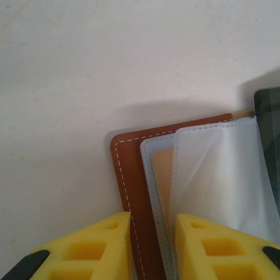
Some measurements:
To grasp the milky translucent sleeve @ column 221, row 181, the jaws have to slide right.
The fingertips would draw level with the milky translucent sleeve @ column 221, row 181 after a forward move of 0.5 in.
